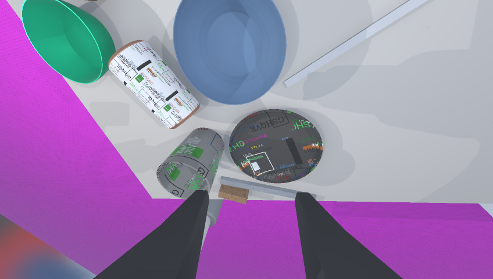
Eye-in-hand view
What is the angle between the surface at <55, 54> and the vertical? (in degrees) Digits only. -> 17
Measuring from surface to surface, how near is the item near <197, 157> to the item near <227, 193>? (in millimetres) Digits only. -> 76
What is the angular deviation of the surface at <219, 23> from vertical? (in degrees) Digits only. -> 90
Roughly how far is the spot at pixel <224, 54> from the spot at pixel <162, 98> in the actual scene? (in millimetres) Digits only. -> 110
